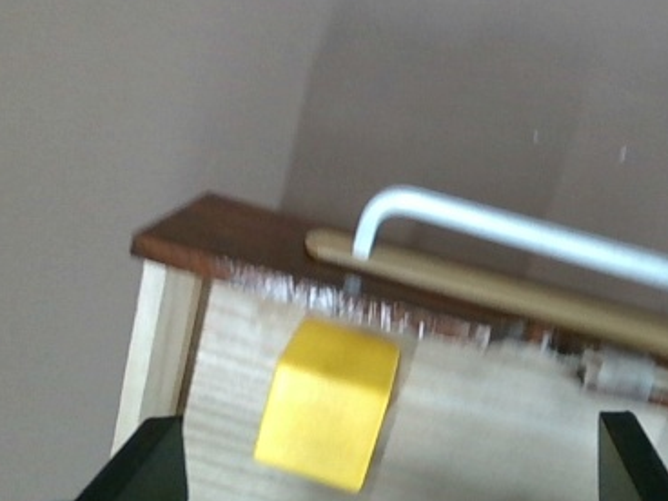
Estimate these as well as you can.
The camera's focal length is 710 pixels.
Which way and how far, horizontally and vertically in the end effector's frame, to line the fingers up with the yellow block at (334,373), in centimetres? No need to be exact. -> left: 3 centimetres and down: 4 centimetres
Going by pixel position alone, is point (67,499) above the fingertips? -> no
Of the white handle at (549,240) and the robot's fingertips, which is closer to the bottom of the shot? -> the robot's fingertips
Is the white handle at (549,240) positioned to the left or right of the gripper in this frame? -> right
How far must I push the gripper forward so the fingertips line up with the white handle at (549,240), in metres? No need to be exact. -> ~0.13 metres
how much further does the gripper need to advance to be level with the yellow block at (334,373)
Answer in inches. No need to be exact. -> ~5 inches
